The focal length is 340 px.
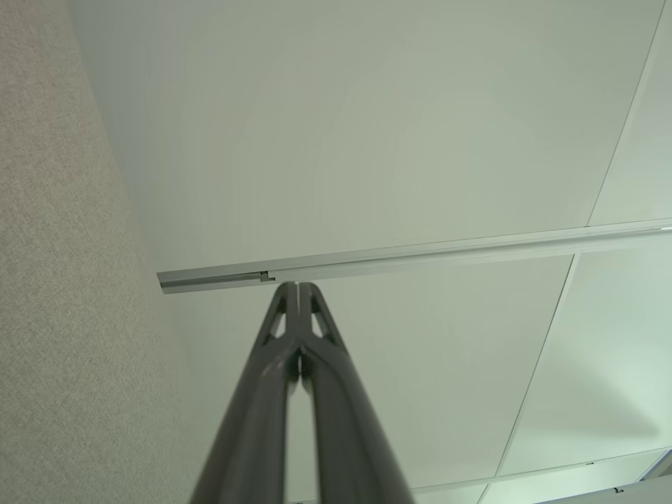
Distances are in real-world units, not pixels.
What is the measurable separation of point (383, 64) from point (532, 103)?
0.999 feet

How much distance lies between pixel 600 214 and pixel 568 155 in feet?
0.65

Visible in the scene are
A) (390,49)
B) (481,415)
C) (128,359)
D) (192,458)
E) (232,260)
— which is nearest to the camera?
(128,359)

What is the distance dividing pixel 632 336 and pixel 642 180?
1.765 ft

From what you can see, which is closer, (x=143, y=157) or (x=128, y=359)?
(x=128, y=359)

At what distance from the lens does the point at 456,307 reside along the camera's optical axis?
0.92 m

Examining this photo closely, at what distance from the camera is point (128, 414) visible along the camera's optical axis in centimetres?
28.4

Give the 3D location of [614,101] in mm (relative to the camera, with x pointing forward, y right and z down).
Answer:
(719, 547, -297)

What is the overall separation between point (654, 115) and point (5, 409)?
1089 mm

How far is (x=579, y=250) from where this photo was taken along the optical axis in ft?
2.89

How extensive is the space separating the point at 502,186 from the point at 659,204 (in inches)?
16.80

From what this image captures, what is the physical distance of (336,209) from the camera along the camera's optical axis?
75.5 centimetres

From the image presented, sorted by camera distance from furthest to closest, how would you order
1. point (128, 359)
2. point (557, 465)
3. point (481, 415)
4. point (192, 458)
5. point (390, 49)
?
point (557, 465) → point (481, 415) → point (390, 49) → point (192, 458) → point (128, 359)

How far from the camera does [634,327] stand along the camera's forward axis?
1.07 meters

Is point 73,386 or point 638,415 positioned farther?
point 638,415

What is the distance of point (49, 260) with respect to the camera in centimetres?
21.3

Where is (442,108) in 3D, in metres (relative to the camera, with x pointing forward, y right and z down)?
(0.680, 0.197, -0.270)

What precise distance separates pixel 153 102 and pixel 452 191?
611 mm

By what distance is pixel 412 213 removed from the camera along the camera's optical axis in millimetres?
780

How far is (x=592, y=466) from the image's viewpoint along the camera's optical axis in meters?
1.45

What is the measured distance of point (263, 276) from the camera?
0.81m

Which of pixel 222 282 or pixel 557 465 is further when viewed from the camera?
pixel 557 465

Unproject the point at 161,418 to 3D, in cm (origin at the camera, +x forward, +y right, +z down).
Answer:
(35.7, -19.6, 18.6)
